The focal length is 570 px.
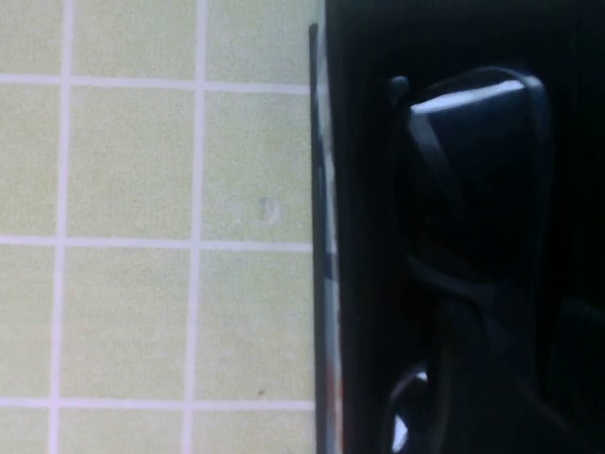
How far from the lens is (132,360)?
0.183m

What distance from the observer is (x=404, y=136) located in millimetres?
148

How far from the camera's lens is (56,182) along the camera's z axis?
184 mm

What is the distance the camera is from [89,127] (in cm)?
18.5

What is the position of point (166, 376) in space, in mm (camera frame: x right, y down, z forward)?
(-43, 44, 184)

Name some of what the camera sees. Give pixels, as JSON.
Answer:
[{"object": "bridge", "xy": [463, 378]}]

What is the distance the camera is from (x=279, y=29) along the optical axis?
0.619 ft

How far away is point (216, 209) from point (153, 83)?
0.045 metres

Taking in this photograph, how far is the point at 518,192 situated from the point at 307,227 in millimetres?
67

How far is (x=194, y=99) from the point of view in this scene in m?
0.187

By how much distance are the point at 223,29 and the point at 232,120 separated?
0.030 meters

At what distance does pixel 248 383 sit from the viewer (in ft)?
0.605

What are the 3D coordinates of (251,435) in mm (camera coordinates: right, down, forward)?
(-16, 63, 184)

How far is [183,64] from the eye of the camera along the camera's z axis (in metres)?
0.187

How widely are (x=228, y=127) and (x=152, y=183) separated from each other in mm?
30
